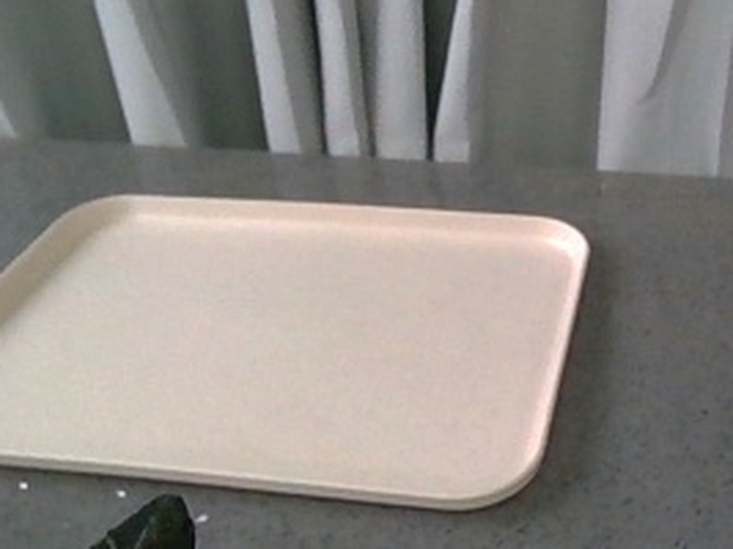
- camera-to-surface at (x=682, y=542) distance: 406 mm
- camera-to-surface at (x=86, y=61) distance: 786 mm
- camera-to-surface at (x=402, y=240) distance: 622 mm
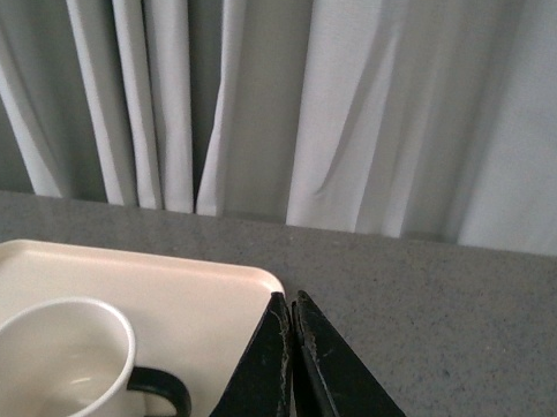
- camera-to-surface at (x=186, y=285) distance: 438 mm
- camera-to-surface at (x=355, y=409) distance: 66 mm
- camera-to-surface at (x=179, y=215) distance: 530 mm
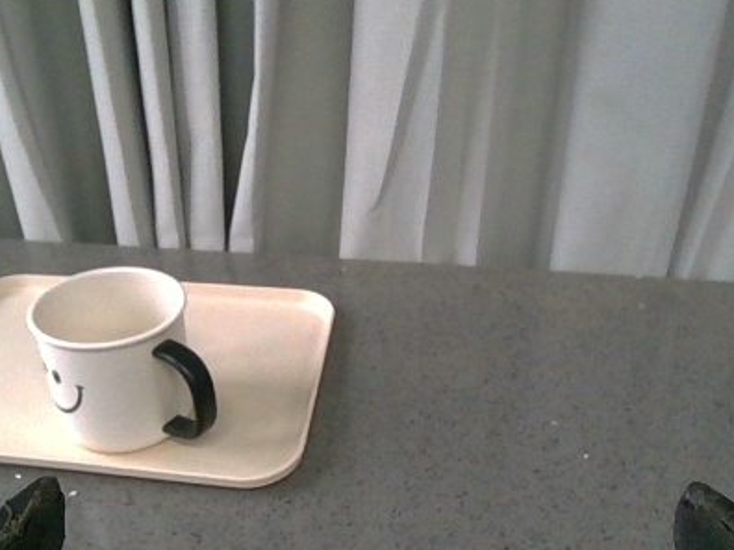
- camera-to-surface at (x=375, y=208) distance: 654 mm
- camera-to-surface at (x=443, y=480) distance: 436 mm
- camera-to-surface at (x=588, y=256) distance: 664 mm
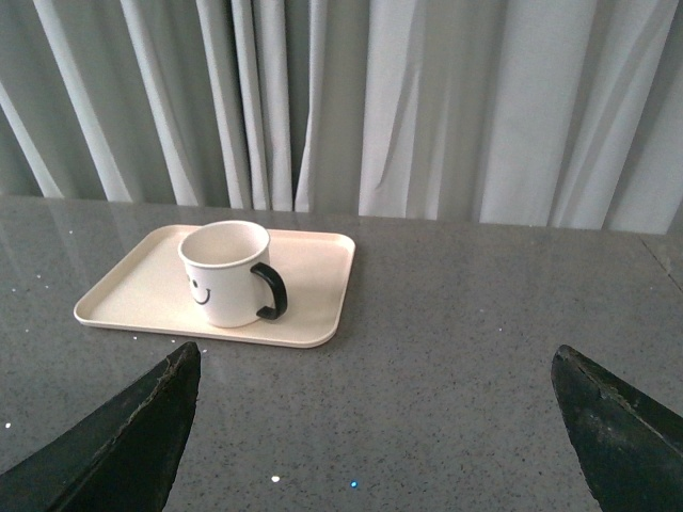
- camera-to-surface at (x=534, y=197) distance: 612 mm
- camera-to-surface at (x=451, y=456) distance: 334 mm
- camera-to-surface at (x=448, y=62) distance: 532 mm
